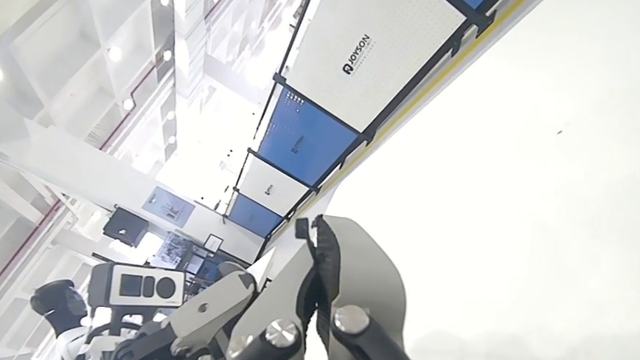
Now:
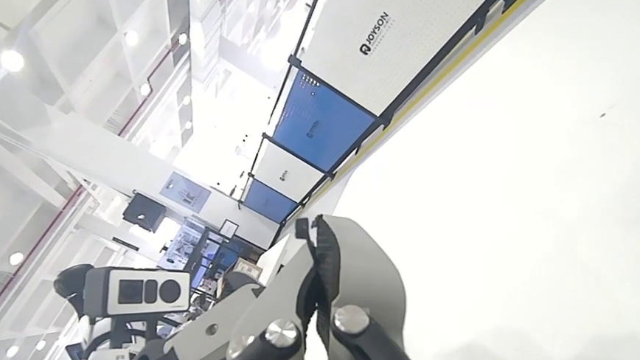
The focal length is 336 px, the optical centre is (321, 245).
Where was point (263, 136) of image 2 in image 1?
[248, 151]
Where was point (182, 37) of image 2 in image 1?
[167, 54]
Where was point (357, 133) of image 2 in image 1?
[341, 148]
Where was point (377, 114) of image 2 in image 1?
[360, 131]
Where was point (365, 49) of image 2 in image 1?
[347, 69]
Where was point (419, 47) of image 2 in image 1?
[399, 67]
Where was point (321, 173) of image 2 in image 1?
[306, 188]
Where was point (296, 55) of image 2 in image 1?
[280, 73]
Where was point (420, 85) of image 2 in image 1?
[401, 104]
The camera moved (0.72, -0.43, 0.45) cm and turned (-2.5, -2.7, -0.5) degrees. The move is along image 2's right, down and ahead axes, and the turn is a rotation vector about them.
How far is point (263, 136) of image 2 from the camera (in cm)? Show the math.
In image 1: (248, 151)
Lens distortion: small
Corrected for the turn = (248, 151) rotated by (2.5, 2.7, 0.5) degrees = (264, 135)
Disparity in x = 264 − 263 = 1 px, too small to triangulate
Depth ≈ 418.1 cm
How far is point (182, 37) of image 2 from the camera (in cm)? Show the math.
In image 1: (167, 54)
Lens distortion: small
Corrected for the turn = (167, 54) rotated by (2.5, 2.7, 0.5) degrees = (184, 37)
Disparity in x = 184 − 182 = 2 px, too small to triangulate
Depth ≈ 579.1 cm
